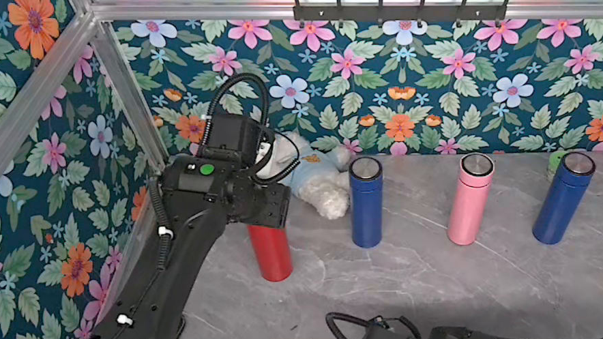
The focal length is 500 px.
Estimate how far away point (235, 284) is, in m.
1.007
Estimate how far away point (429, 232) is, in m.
1.088
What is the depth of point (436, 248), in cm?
106.2
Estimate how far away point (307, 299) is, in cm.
99.3
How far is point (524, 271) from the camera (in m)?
1.031
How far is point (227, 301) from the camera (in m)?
0.988
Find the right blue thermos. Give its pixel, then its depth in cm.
(565, 195), 97.7 cm
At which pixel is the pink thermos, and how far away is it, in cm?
(470, 195), 95.0 cm
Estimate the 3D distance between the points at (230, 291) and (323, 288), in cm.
18.6
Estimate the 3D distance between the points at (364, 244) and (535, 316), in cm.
37.0
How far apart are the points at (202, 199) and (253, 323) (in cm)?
48.0
